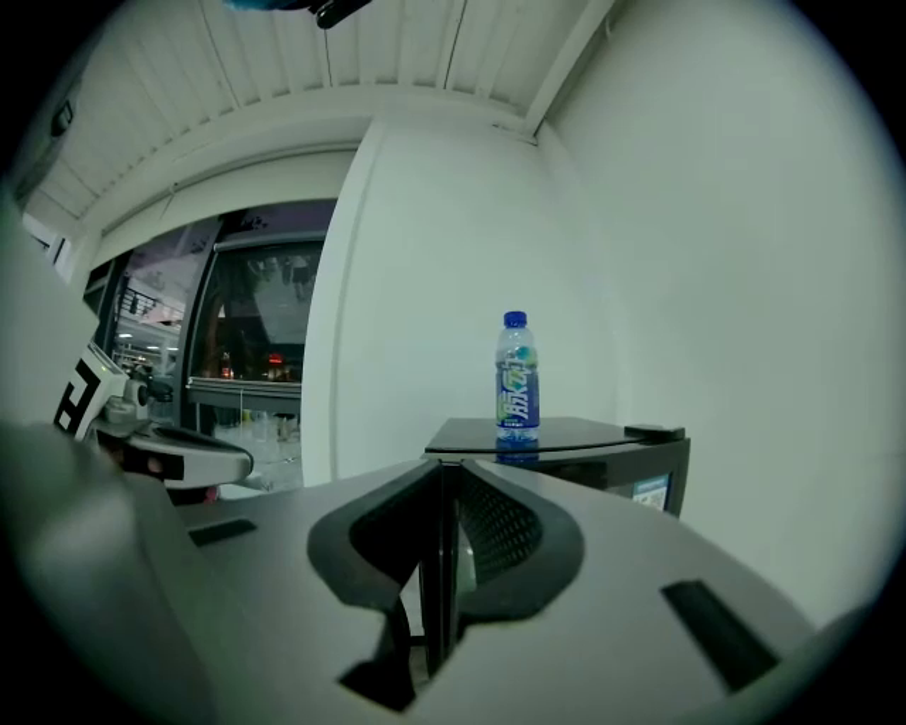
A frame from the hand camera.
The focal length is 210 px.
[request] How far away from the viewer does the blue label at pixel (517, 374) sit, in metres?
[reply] 0.318
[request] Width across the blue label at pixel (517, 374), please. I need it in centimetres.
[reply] 6.1
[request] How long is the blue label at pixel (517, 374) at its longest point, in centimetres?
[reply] 11.9
